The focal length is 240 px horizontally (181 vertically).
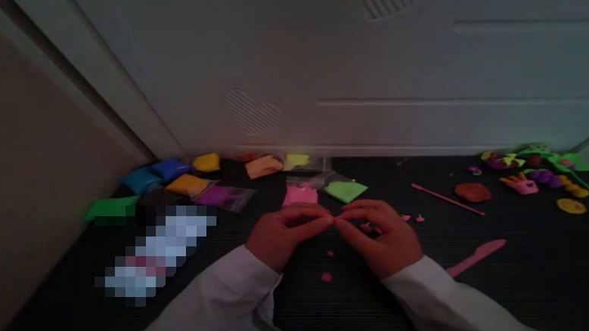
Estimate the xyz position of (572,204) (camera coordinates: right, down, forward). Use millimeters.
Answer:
(399, 74, 316)

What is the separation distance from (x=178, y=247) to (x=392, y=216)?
0.873 feet

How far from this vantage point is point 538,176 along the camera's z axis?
1.178ft

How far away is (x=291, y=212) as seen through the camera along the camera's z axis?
252mm

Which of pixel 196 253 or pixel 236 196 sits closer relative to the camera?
pixel 196 253

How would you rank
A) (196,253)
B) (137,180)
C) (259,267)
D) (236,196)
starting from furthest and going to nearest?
(137,180) → (236,196) → (196,253) → (259,267)

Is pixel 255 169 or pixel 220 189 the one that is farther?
pixel 255 169

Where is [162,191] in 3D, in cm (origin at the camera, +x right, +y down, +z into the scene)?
(-20.0, 5.3, 37.2)

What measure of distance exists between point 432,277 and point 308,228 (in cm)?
12.3

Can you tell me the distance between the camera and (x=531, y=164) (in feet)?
1.24

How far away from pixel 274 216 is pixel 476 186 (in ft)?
1.07

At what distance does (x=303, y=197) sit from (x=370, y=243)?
146mm

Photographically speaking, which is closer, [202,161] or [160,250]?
[160,250]

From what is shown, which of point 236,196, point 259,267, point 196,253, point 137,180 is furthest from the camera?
point 137,180

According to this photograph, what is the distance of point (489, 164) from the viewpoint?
1.285 ft

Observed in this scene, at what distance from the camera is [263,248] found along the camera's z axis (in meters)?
0.23

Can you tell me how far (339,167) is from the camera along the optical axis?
411 mm

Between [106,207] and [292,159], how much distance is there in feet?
0.98

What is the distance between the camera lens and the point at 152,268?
29.4 cm

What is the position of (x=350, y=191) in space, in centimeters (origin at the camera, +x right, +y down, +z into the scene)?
(8.5, 5.3, 35.5)

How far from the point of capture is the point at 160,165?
418 mm

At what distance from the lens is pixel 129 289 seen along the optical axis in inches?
11.12

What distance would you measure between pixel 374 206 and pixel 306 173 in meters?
0.17
